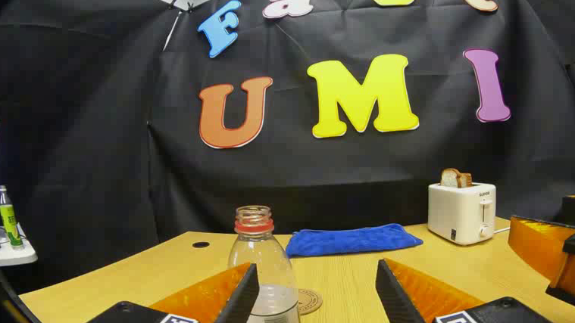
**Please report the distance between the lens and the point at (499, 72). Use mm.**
About 504mm from the camera.

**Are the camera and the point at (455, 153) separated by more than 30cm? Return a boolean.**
True

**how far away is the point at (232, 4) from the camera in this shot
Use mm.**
925mm from the camera.

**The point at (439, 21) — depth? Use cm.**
It's 59.7cm away.

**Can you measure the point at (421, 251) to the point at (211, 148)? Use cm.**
I'd say 73.2cm.

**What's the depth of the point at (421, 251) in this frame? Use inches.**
17.4in or so.

